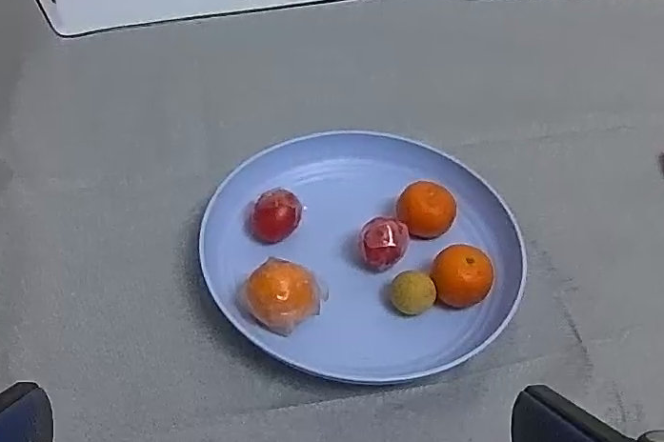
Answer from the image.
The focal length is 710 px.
[request] Would a gripper nudging the orange fruit near [463, 273] straight to the image's closest side edge push it left or right?
A. left B. right
[reply] B. right
[request] One statement says the orange fruit near [463, 273] is right of the image centre; another says it is left. Which should be accepted, the second or the first?
A. the second B. the first
[reply] B. the first
[request] Which would take more wrapping paper to cover completely, the blue plate near [347, 179] or the orange fruit near [463, 273]?
A. the orange fruit B. the blue plate
[reply] B. the blue plate
